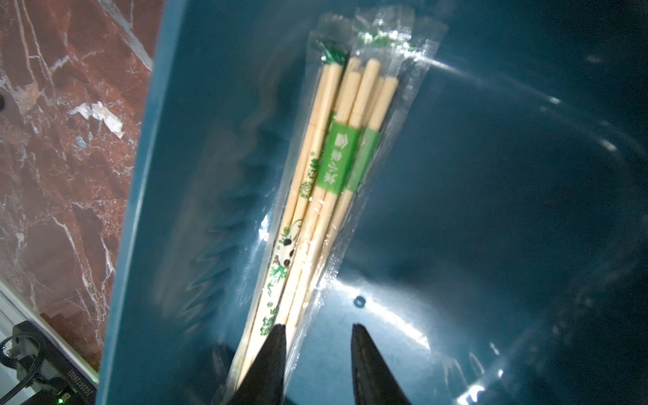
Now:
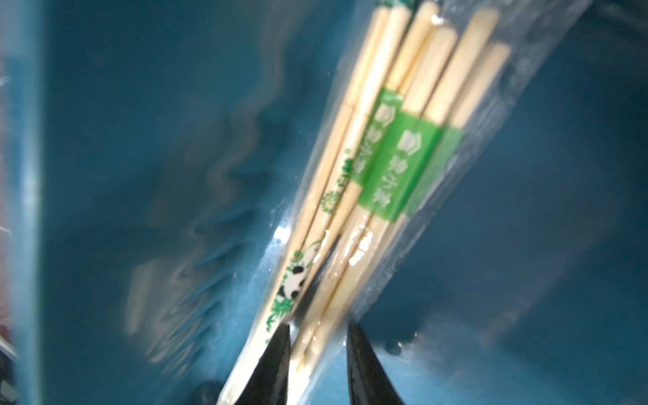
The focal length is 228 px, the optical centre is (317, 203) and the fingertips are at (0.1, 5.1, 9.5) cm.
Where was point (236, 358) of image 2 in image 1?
[242, 326]
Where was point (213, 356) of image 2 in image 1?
[222, 321]
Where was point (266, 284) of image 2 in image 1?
[264, 256]
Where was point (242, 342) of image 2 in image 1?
[246, 308]
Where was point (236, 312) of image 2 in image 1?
[241, 280]
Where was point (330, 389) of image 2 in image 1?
[315, 339]
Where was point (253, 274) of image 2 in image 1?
[254, 248]
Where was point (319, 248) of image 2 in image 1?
[301, 225]
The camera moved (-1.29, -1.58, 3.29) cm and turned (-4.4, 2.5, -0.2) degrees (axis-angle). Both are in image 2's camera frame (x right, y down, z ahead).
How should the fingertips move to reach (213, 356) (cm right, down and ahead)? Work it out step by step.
Same point in image 1: (222, 321)
Lens distortion: small
Without the rotation = (222, 321) rotated by (4.4, -2.5, 0.2) degrees = (213, 301)
Parallax in y = 301 - 356 = -55 px
Pixels from centre = 301 - 203 = 98 px
Depth = (focal length × move down - pixels from centre × move ahead) / parallax = (228 × (-1.58) - 98 × 3.29) / (-55) = (-360.24 - 322.42) / (-55) = -682.66 / (-55) = 12.4 cm
Right of the camera ≈ -5.7 cm
Down from the camera ≈ 7.8 cm
From the fingertips = (right, down, depth) - fingertips = (-5.7, 7.8, 12.4) - (0.1, 5.1, 9.5) = (-5.8, 2.7, 2.9) cm
Between the fingers? no
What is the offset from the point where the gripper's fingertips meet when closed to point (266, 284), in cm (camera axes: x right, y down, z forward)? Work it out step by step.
Same point in image 1: (264, 256)
Lens distortion: small
Without the rotation = (264, 256) rotated by (4.4, -2.5, 0.2) degrees = (254, 238)
Parallax in y = 238 - 284 = -46 px
Pixels from centre = 238 - 203 = 35 px
Depth = (focal length × move down - pixels from centre × move ahead) / parallax = (228 × (-1.58) - 35 × 3.29) / (-46) = (-360.24 - 115.15) / (-46) = -475.39 / (-46) = 10.3 cm
Right of the camera ≈ -2.3 cm
Down from the camera ≈ 3.4 cm
From the fingertips = (right, down, depth) - fingertips = (-2.3, 3.4, 10.3) - (0.1, 5.1, 9.5) = (-2.4, -1.7, 0.8) cm
Between the fingers? maybe
